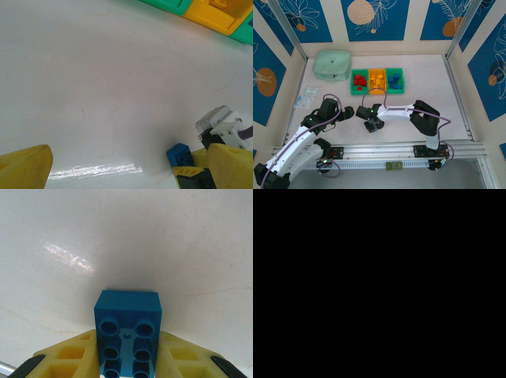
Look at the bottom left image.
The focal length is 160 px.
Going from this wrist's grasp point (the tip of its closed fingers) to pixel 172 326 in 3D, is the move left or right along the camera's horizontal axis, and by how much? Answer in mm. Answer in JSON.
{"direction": "right", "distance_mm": 29}

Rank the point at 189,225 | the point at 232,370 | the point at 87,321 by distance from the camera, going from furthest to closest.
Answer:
the point at 87,321 > the point at 189,225 > the point at 232,370

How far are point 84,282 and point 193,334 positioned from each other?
0.08m

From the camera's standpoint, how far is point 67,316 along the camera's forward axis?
103mm

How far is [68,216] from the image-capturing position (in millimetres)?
78

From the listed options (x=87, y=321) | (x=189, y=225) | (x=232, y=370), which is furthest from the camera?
(x=87, y=321)

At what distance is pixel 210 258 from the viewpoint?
0.266 feet

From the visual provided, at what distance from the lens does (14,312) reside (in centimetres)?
10.6

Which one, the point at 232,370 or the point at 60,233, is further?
the point at 60,233

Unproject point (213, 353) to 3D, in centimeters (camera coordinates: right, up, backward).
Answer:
(3.8, -3.0, -6.6)

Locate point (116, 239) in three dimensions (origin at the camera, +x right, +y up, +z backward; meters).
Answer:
(-0.005, 0.023, -0.081)

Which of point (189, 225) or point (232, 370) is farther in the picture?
point (189, 225)

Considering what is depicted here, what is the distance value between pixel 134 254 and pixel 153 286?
2.2 cm

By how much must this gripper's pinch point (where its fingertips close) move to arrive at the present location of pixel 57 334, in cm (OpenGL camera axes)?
(-5.0, -0.3, -1.7)

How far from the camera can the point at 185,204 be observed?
0.07 metres

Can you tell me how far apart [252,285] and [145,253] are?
0.203ft

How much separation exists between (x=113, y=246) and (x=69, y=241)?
0.93 inches

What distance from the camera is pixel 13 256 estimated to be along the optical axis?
0.09 metres

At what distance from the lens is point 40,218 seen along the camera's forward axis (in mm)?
80

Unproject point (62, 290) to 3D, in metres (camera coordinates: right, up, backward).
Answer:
(-0.039, -0.005, -0.096)

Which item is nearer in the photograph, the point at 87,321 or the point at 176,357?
the point at 176,357

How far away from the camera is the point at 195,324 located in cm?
9.8

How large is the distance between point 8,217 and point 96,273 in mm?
54

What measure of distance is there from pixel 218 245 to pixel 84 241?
70mm

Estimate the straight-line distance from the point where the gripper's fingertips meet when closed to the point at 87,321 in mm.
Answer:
29

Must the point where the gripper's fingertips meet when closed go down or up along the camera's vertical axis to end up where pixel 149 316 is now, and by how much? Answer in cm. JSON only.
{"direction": "up", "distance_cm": 1.8}

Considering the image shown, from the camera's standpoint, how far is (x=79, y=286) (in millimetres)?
94
